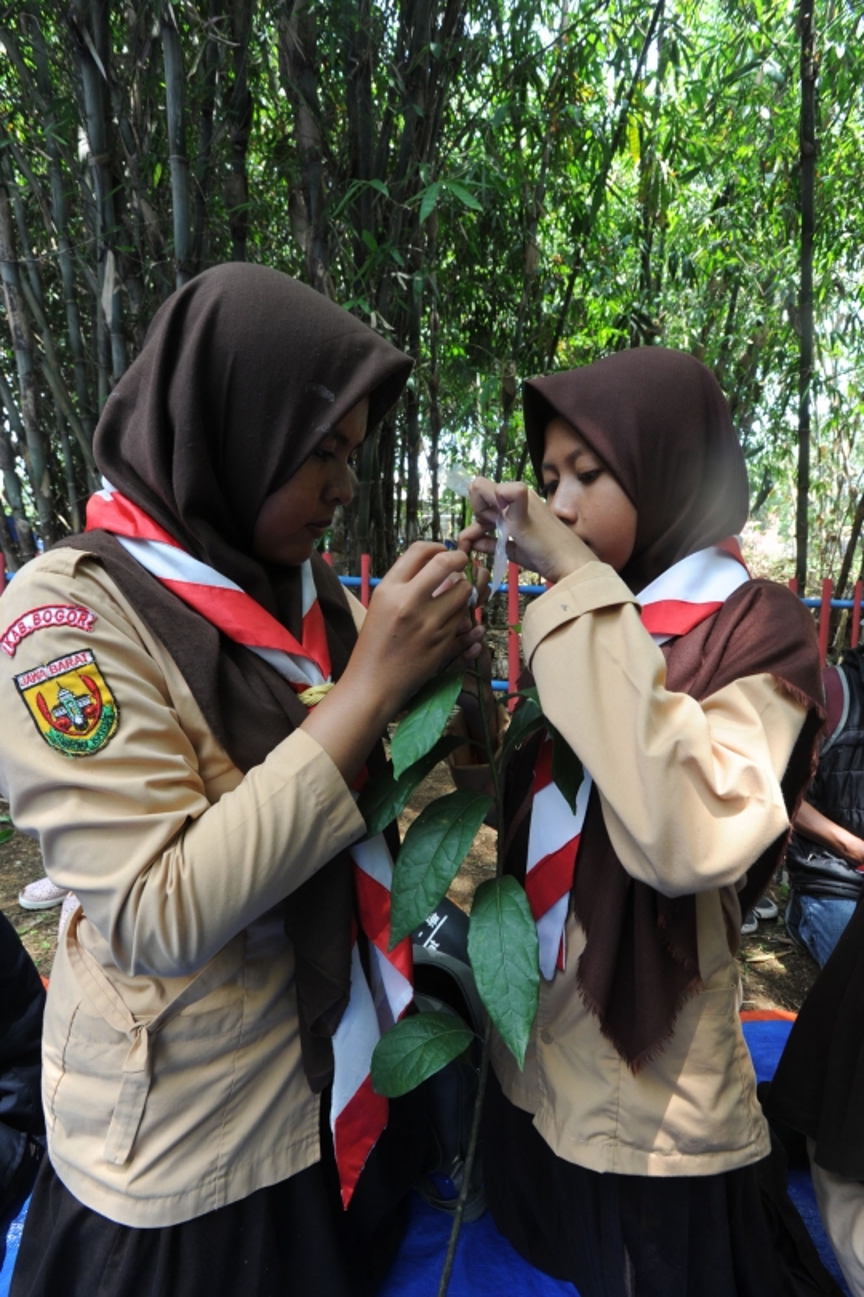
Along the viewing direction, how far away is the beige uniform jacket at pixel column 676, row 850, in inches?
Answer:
Roughly 25 inches from the viewpoint.
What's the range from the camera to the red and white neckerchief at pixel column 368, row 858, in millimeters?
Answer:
Its depth is about 779 millimeters.
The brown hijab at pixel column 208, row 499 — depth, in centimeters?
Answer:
The brown hijab at pixel column 208, row 499 sits about 75 centimeters away.
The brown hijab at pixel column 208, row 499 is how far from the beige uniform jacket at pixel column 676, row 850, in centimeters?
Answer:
My estimate is 45 centimeters.
